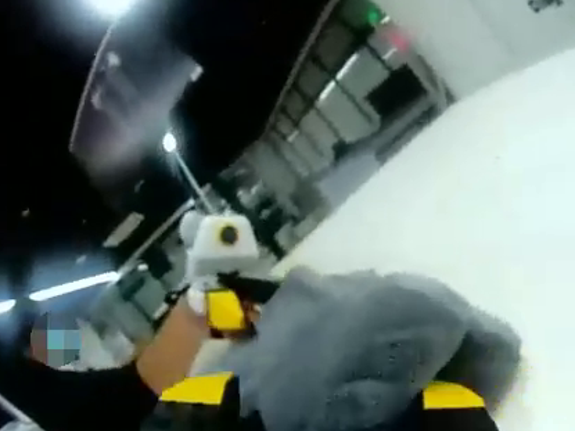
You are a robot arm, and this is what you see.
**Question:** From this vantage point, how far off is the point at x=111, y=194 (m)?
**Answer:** 0.868 m

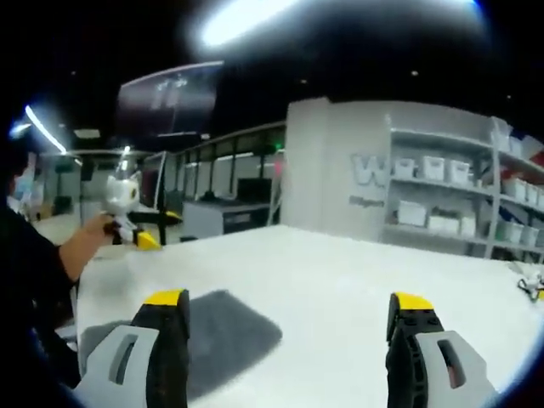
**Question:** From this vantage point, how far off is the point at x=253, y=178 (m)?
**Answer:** 4.163 m

